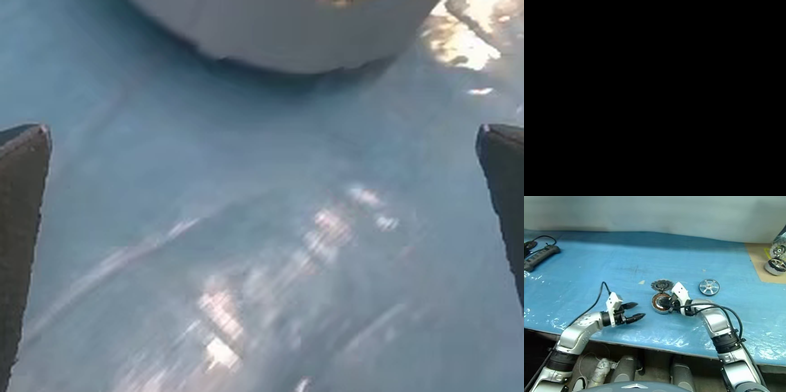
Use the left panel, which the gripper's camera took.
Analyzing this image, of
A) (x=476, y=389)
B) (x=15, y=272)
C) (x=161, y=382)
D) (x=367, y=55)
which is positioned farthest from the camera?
(x=367, y=55)

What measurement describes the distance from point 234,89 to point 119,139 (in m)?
0.03

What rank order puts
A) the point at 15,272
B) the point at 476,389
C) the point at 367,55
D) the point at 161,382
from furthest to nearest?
the point at 367,55, the point at 476,389, the point at 161,382, the point at 15,272

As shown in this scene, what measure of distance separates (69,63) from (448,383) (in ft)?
0.32

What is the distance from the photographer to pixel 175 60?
15.9 cm

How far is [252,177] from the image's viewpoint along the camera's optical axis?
14.9 centimetres

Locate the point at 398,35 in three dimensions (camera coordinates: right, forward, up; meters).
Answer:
(0.031, 0.161, 0.037)

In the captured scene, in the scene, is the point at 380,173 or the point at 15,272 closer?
the point at 15,272

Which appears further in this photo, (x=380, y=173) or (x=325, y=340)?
(x=380, y=173)

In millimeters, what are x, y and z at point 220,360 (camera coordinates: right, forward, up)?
(-7, 124, -27)

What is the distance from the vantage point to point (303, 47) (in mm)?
148

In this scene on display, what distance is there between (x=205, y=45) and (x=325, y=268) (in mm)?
52

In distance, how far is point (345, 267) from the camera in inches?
5.62

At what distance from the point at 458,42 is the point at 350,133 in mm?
57

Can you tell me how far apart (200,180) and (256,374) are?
4.0 cm

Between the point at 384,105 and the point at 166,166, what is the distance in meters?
0.06

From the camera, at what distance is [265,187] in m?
0.15

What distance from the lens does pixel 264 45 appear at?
0.483 ft

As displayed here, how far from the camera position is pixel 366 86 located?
6.95 inches

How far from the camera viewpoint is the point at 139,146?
0.14 metres

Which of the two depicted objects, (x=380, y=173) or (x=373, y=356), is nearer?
(x=373, y=356)

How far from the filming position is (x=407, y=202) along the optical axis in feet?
0.52

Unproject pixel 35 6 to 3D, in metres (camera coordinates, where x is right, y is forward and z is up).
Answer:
(-0.051, 0.153, 0.043)
